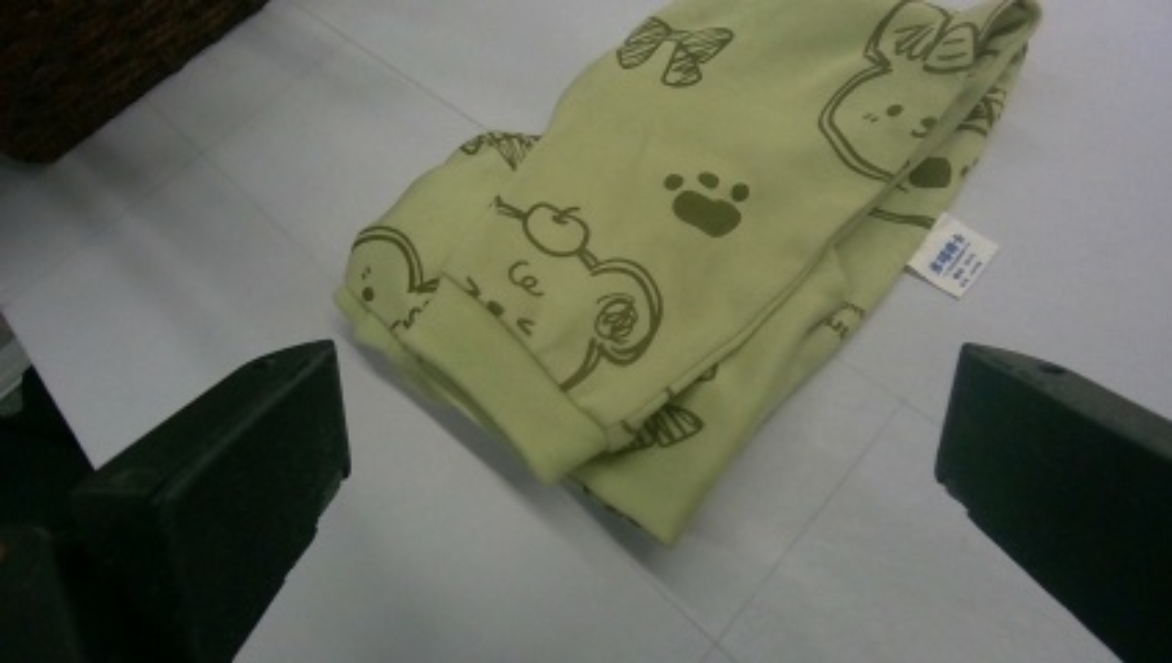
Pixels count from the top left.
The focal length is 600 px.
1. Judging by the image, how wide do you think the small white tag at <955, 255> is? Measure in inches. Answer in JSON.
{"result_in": 0.8}
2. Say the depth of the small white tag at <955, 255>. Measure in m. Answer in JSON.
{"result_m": 0.201}
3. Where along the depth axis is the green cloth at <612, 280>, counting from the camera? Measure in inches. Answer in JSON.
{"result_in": 7.2}
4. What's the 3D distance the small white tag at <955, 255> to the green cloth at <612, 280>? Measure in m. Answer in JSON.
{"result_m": 0.118}
